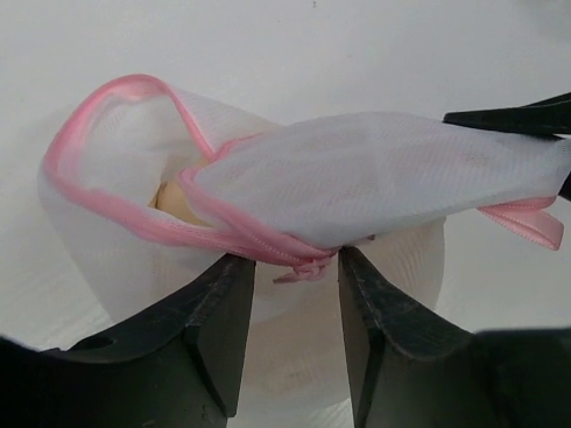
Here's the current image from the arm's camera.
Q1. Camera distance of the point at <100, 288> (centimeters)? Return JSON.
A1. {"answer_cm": 26.2}

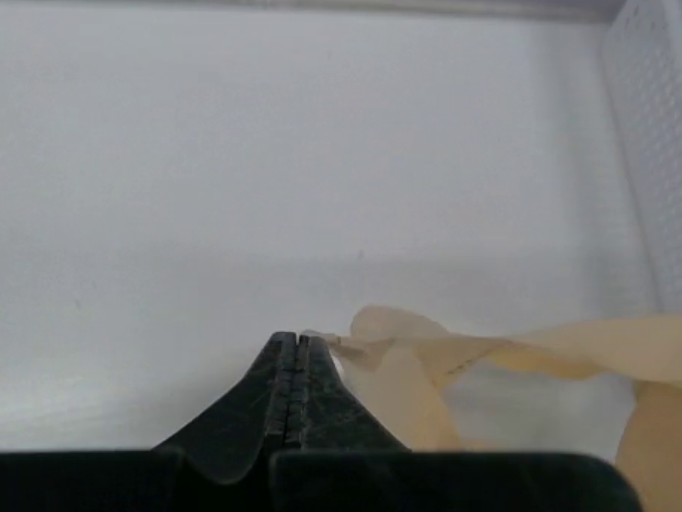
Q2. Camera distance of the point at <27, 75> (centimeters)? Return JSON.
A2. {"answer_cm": 36.3}

